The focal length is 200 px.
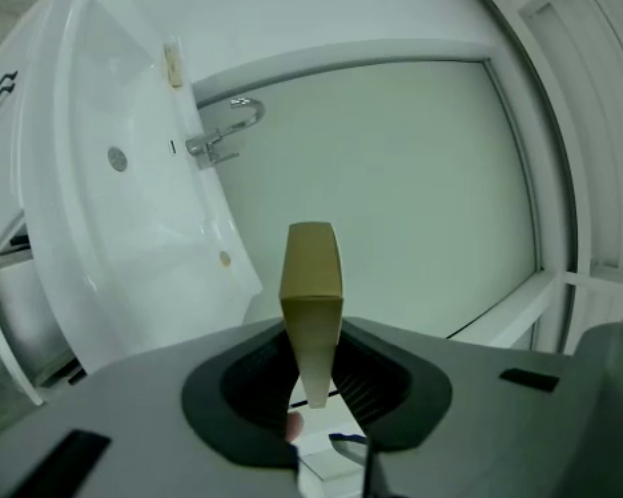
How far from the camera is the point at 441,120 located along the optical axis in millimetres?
748

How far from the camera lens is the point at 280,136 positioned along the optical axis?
2.314 ft

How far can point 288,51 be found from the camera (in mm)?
500

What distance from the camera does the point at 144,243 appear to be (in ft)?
0.892

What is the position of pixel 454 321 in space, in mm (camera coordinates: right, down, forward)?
(792, 433, 974)

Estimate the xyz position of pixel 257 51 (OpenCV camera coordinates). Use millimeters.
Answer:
(-200, -683, 490)

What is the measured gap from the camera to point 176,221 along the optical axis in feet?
1.321

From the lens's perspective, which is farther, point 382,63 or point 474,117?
point 474,117

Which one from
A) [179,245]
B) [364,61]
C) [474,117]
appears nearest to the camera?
[179,245]

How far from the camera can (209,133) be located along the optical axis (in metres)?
0.489

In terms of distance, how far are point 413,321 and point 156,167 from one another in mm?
1190

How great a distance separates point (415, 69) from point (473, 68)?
1.613 feet

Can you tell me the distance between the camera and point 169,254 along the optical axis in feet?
1.102

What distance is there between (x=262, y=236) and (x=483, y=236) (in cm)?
113.7

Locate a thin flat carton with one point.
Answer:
(312, 276)

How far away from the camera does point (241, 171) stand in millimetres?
719

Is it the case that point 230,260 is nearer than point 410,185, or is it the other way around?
point 230,260

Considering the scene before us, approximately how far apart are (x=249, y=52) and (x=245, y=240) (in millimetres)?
707
